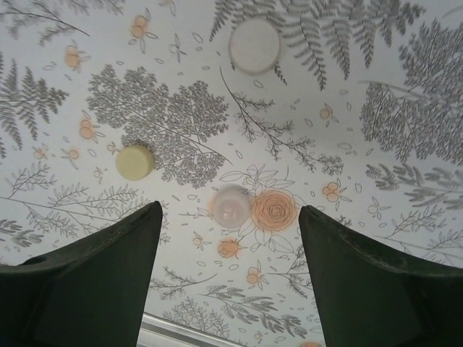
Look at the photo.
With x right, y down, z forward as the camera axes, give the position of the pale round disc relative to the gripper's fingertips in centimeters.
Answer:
(1.9, -11.7, 7.0)
